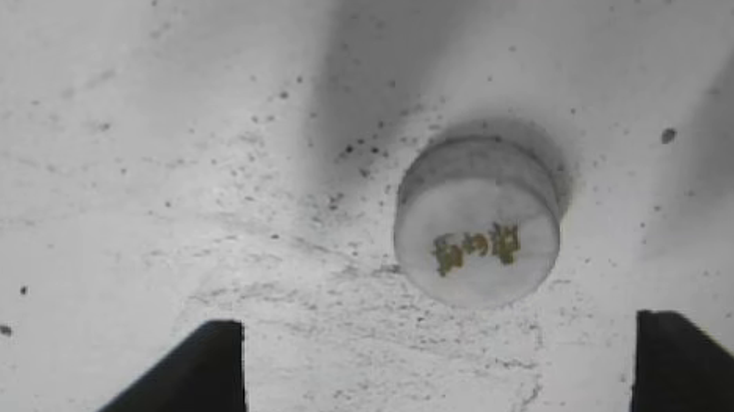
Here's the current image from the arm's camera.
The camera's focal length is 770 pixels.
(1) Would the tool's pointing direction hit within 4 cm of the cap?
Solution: Yes.
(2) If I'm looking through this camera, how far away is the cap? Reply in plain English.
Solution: The camera sees the cap at a depth of 12.7 cm.
